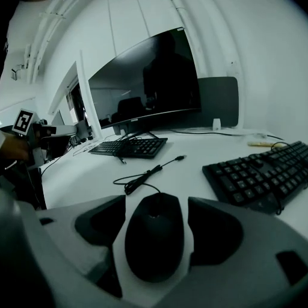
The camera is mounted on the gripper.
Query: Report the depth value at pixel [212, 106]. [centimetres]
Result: 35.7 cm
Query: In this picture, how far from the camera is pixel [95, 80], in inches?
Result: 16.3 in
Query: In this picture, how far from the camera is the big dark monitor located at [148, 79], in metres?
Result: 0.318 m
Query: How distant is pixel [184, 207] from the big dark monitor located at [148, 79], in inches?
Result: 17.7 in
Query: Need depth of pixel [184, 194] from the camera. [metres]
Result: 0.147 m
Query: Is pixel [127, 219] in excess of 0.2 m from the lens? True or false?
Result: False
